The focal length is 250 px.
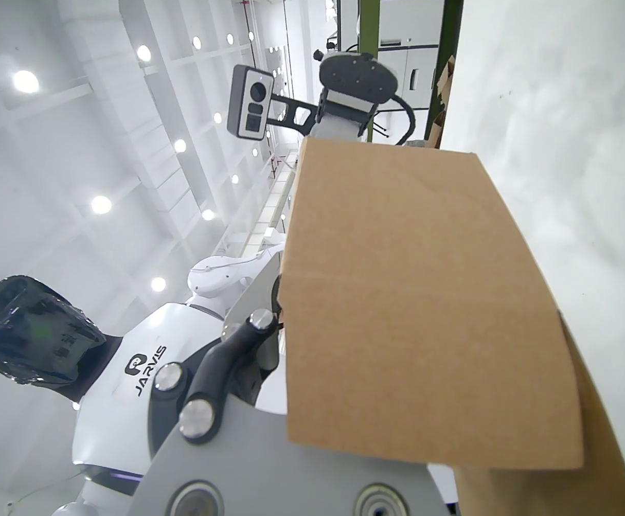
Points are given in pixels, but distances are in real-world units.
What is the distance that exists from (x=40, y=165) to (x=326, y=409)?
4329mm

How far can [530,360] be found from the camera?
5.7cm

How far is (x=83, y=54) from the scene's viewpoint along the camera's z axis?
2734 mm

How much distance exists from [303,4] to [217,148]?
3.468 meters

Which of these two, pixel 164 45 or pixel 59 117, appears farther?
pixel 164 45

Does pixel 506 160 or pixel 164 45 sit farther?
pixel 164 45

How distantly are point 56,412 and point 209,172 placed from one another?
170.81 inches

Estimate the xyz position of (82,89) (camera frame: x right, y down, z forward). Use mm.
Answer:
(-3188, -2326, 2893)

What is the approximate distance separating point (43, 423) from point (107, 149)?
3683mm

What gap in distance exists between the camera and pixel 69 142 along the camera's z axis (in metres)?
2.825

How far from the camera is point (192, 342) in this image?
0.393m

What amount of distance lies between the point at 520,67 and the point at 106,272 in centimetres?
442.5

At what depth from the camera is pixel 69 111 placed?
9.160 feet

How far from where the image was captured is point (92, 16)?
2684 mm

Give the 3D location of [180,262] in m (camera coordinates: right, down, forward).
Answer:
(-2.466, 0.082, 4.397)

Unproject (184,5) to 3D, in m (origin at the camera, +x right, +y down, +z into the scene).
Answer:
(-2.298, -4.545, 3.796)

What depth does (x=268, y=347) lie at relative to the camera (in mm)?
84

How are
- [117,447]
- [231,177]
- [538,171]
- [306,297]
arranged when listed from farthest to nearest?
[231,177]
[117,447]
[538,171]
[306,297]

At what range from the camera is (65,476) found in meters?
2.612

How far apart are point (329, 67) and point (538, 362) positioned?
19.8 centimetres

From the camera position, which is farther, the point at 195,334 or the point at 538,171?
the point at 195,334

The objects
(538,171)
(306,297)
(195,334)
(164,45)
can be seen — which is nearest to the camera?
(306,297)

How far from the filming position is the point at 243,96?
229 mm
